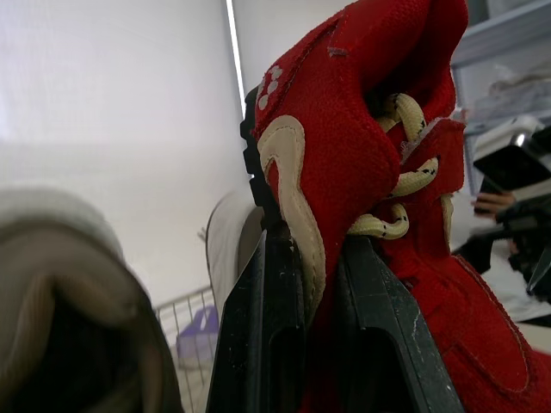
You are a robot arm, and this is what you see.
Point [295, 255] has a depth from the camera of seventy millimetres.
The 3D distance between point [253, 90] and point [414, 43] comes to fifty-five millimetres.
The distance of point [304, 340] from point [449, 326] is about forty-four millimetres.
